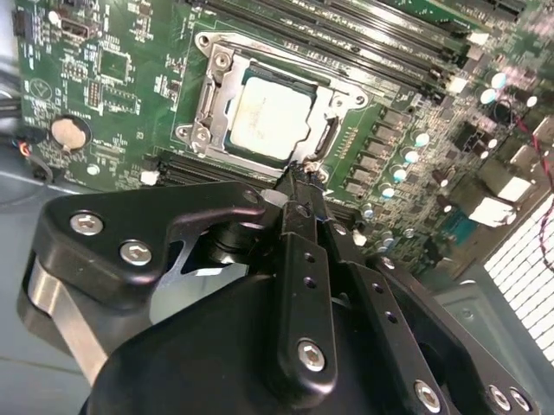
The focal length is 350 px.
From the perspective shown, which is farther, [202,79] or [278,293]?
[202,79]

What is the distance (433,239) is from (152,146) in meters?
0.21

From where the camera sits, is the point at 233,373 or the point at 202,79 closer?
the point at 233,373

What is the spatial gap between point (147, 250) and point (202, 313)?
0.02m

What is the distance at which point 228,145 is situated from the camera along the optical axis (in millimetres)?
214

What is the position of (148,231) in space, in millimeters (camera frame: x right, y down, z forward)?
(-28, 6, 76)

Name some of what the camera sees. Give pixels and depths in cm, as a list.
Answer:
- cpu cover [208,104]: 19.8 cm

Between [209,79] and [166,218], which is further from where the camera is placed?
[209,79]

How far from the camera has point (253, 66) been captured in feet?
0.61

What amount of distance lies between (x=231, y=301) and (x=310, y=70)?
0.504ft

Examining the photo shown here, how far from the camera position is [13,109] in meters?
0.22

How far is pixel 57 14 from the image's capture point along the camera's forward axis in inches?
6.62

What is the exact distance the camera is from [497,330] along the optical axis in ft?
0.64

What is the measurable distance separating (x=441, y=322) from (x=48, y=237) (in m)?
0.10

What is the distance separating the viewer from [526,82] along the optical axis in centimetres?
19.5

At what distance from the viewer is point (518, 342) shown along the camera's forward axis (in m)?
0.19

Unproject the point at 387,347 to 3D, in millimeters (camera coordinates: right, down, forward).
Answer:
(24, 30, 72)

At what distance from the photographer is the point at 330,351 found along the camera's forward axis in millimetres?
65
